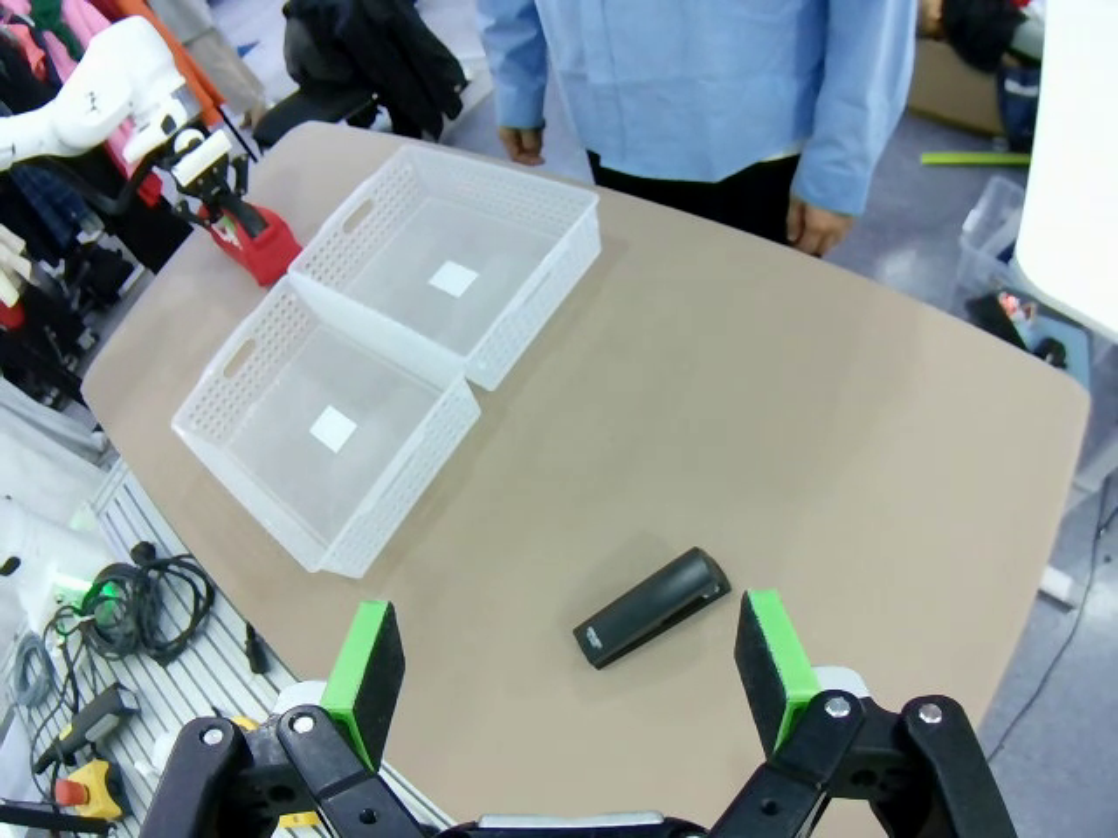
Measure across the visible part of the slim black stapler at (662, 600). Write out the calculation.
Physical span ~ 11.6 cm
Endpoints: (581, 652), (718, 565)
Apparent span = sqrt((718 - 581)**2 + (652 - 565)**2) = 162 px
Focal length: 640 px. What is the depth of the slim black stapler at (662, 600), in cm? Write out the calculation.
Depth = focal length * physical span / apparent span = 640 * 11.6 / 162 = 45.8 cm
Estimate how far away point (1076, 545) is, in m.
1.137
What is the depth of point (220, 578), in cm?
58.9
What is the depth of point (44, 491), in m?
1.551
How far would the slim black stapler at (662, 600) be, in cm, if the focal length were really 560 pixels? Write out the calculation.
Depth = focal length * physical span / apparent span = 560 * 11.6 / 162 = 40.1 cm
